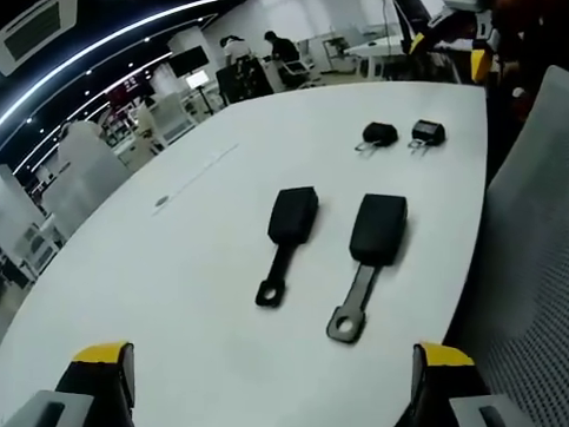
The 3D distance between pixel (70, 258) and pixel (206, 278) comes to sixty-nine centimetres.
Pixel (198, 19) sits four hundred fifty centimetres from the camera.
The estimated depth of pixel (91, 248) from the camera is fifty-eight centimetres.
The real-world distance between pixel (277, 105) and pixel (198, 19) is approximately six hundred ten centimetres.
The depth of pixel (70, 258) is sixty-one centimetres.
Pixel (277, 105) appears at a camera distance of eighty-one centimetres.
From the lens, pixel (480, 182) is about twenty-six centimetres away.
